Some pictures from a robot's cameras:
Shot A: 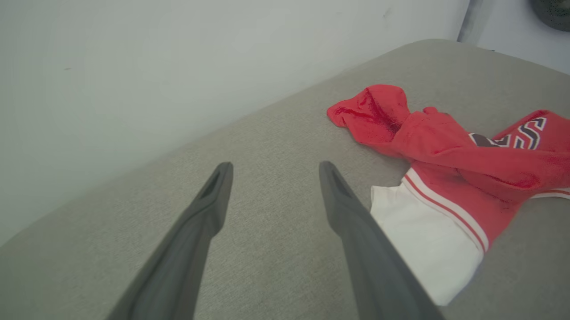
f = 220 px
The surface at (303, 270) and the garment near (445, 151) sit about one hundred ninety-four millimetres from each other.
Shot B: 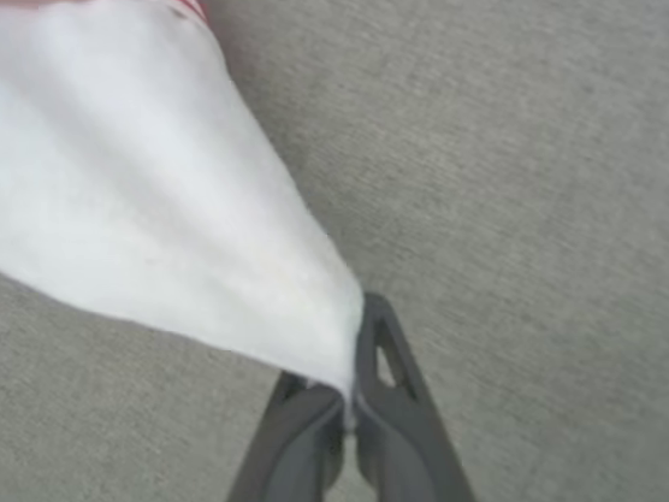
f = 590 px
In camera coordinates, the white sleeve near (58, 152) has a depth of one hundred thirty-five millimetres.
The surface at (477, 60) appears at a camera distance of one hundred eighty-four millimetres.
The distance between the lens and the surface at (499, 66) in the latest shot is one hundred eighty-two millimetres.
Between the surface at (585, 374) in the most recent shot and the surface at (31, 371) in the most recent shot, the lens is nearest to the surface at (585, 374) in the most recent shot.
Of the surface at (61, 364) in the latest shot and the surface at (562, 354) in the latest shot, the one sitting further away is the surface at (61, 364) in the latest shot.
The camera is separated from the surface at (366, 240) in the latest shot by one hundred eighty-two millimetres.
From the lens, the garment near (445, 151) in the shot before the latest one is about two hundred twenty-four millimetres away.
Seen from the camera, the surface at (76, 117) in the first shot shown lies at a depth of four hundred forty-eight millimetres.
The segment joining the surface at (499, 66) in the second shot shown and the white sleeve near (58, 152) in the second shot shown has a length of one hundred twenty-eight millimetres.
